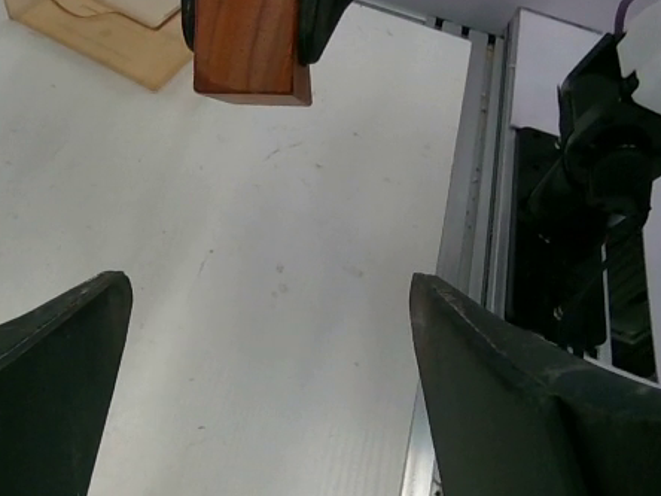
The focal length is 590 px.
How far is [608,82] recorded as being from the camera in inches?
14.05

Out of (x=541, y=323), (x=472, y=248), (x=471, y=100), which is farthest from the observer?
(x=471, y=100)

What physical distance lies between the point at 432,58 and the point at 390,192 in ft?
0.604

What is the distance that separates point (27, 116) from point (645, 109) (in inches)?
16.34

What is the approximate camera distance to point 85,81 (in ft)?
1.481

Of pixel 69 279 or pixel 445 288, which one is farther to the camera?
pixel 69 279

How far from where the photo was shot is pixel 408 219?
1.475 feet

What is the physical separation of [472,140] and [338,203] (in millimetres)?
154

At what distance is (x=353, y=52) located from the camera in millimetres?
545

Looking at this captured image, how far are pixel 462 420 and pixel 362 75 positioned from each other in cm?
46.4

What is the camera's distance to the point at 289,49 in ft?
0.531

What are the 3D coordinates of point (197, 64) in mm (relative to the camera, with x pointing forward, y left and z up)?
(166, 39, 53)

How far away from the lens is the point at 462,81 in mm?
557

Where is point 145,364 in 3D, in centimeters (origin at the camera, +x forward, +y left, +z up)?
(34.2, 11.0, -6.9)

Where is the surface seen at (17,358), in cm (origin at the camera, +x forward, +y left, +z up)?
(8.8, 4.9, -1.7)

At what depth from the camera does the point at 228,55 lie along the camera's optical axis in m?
0.164

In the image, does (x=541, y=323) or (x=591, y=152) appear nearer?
(x=591, y=152)

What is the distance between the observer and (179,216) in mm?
403

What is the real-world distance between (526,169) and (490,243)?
0.275 feet

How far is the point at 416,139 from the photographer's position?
0.499 m

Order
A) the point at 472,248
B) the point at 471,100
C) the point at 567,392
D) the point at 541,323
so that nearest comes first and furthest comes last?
the point at 567,392
the point at 541,323
the point at 472,248
the point at 471,100

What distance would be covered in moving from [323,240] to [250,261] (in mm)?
57
